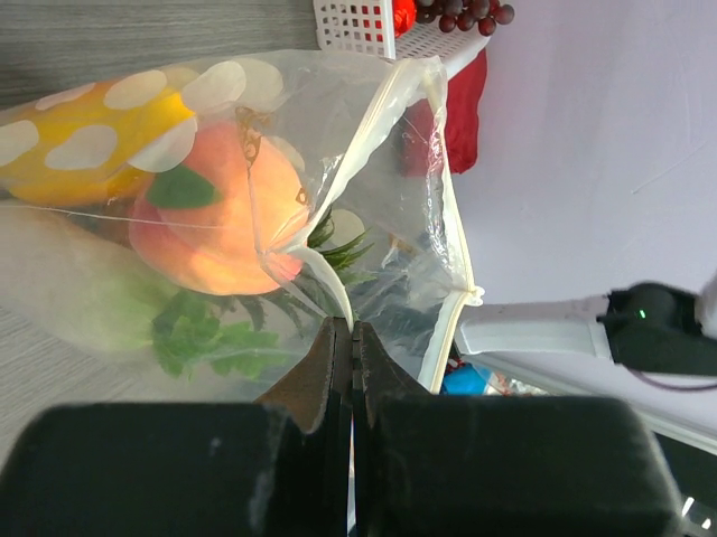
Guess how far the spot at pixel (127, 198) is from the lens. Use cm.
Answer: The estimated depth of the spot at pixel (127, 198) from the camera is 18.9 cm.
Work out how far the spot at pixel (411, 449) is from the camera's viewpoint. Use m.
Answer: From the lens, the spot at pixel (411, 449) is about 0.032 m away.
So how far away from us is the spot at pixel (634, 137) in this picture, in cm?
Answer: The spot at pixel (634, 137) sits 68.8 cm from the camera.
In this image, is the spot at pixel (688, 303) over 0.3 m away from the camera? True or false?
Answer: True.
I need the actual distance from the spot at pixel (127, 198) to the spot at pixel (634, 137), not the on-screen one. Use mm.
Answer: The spot at pixel (634, 137) lies at a distance from the spot at pixel (127, 198) of about 755 mm.
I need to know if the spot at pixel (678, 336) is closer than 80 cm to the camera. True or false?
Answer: True.
